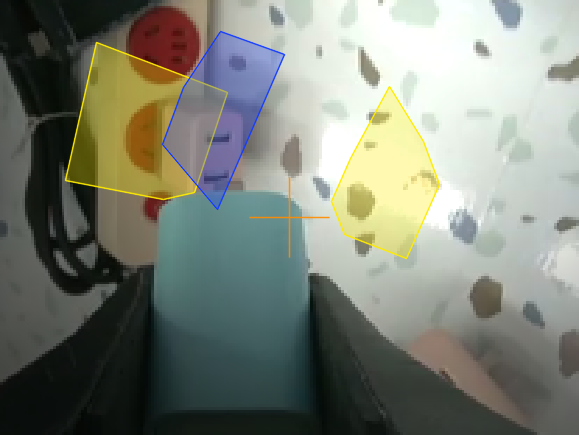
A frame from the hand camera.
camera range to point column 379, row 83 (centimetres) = 34.0
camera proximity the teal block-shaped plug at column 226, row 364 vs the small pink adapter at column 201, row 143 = teal block-shaped plug
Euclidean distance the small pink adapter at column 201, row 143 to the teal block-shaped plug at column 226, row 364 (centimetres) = 23.1
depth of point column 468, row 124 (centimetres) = 32.3
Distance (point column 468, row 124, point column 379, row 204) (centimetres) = 5.6
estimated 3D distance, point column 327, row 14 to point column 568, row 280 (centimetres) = 15.5
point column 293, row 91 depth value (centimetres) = 36.4
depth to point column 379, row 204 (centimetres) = 35.2
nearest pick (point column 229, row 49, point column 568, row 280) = point column 568, row 280
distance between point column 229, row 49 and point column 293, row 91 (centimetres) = 4.2
